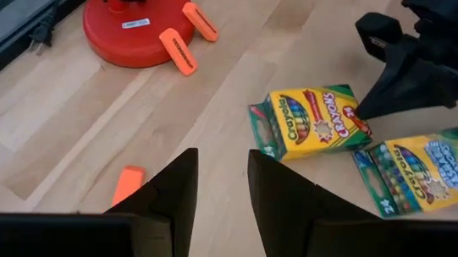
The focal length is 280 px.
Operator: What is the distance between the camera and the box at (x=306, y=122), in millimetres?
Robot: 287 millimetres.
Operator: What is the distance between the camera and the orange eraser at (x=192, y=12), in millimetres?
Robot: 344 millimetres.
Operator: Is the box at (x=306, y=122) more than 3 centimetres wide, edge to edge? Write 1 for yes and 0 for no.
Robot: 1
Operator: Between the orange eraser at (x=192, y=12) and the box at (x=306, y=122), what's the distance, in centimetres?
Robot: 19.0 centimetres.
